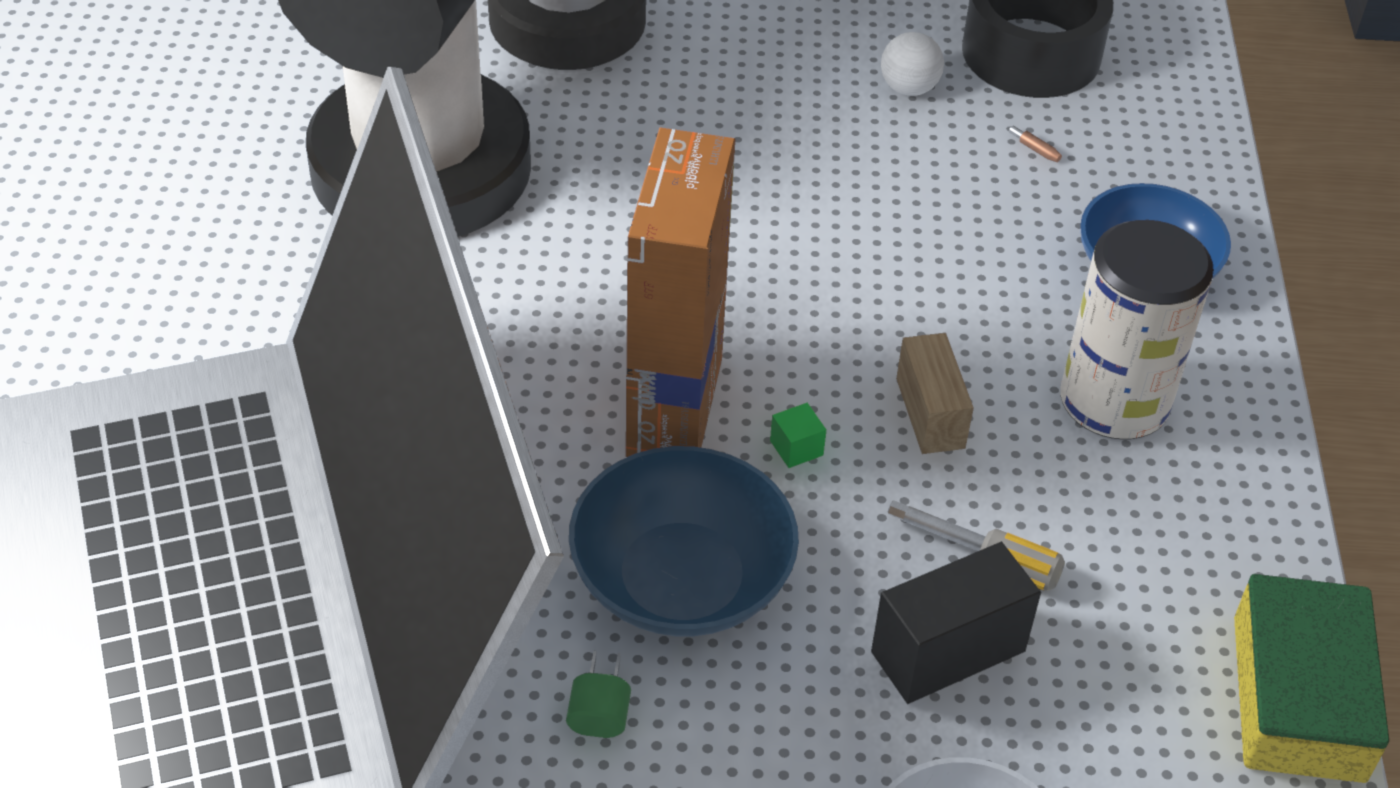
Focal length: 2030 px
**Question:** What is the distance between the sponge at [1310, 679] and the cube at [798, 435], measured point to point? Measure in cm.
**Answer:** ~30.8 centimeters

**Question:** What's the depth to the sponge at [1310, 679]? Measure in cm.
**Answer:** ~103.8 centimeters

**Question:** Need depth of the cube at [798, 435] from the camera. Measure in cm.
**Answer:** ~115.7 centimeters

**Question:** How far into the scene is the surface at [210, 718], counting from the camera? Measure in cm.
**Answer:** ~103.2 centimeters

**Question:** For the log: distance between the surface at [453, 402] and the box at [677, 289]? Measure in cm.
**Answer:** ~15.1 centimeters

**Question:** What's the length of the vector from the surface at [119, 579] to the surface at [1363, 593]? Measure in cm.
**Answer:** ~66.3 centimeters

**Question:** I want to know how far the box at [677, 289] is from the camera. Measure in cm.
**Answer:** ~106.2 centimeters

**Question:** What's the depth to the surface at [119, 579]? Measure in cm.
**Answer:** ~108.9 centimeters

